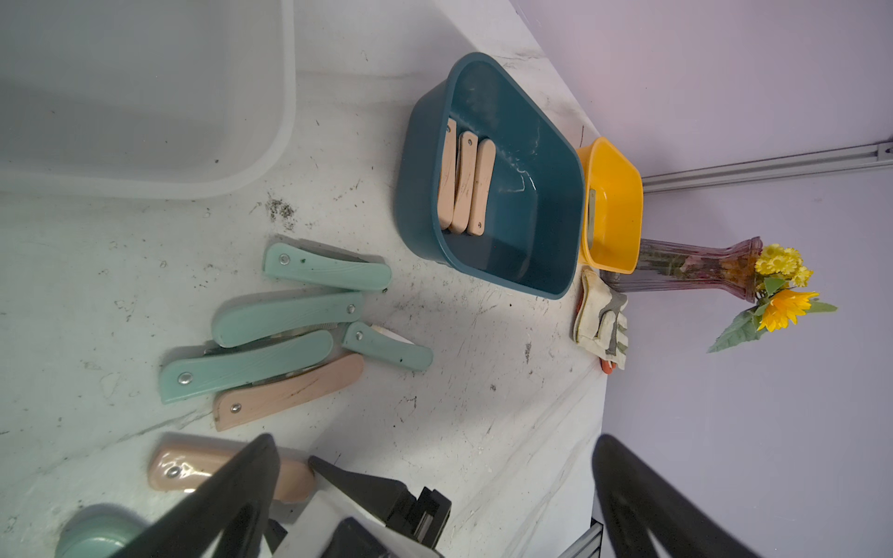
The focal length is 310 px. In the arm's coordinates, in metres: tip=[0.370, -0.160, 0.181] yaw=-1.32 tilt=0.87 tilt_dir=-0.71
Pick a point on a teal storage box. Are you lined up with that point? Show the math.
Teal storage box: at (522, 256)
Where the gripper would land if it went straight down: (276, 355)
Gap right in the image ≈ 0.298 m
Gap up in the image ≈ 0.068 m
Image right, in the arm's axes = (cos(yaw), sin(yaw)) = (cos(-1.32), sin(-1.32)) = (0.248, -0.969)
Image up, in the arm's axes = (-sin(yaw), cos(yaw)) = (0.969, 0.248)
Move = gap right × image right + gap up × image up = 0.298 × (0.248, -0.969) + 0.068 × (0.969, 0.248) = (0.140, -0.272) m
Goal = tip + move = (0.370, -0.160) + (0.140, -0.272) = (0.510, -0.432) m
Distance to move = √(0.140² + (-0.272)²) = 0.306 m
Lined up (within 0.02 m)? 0.306 ≥ 0.02, so no
